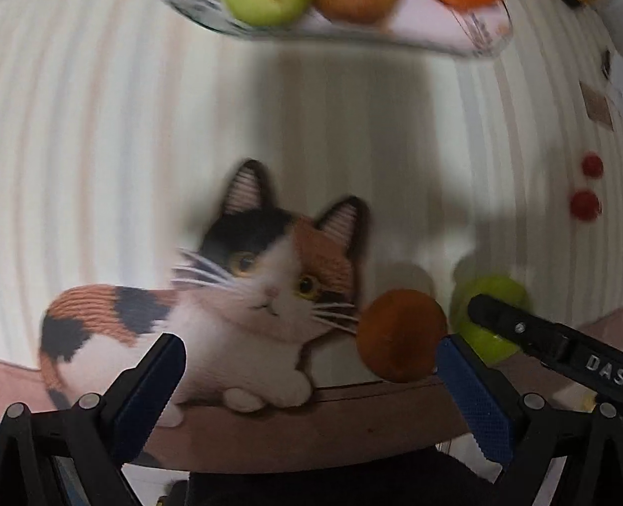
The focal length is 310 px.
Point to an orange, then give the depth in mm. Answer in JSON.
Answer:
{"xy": [400, 334], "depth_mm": 149}

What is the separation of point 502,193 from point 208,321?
0.23m

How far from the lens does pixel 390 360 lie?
14.9 cm

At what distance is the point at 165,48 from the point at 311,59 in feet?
0.35

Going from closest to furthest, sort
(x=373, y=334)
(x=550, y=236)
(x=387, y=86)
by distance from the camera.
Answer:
(x=373, y=334) < (x=387, y=86) < (x=550, y=236)

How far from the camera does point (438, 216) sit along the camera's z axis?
7.59 inches

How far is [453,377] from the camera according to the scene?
93 millimetres

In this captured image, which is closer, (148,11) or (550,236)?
(148,11)

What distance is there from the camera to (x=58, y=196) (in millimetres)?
162

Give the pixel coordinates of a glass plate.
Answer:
[483, 34]

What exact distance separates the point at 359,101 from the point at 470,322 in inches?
6.04

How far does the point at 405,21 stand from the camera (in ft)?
0.56

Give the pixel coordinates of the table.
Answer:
(586, 205)

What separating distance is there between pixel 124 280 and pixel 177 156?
0.283 ft

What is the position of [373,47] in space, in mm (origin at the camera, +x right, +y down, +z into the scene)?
(44, -145, 179)

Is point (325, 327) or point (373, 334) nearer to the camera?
point (373, 334)

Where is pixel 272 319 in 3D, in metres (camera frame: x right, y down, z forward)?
(-0.024, 0.041, 0.185)

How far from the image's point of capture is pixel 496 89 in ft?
0.63

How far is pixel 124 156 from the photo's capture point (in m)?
0.17

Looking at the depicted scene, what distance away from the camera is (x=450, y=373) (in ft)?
0.31
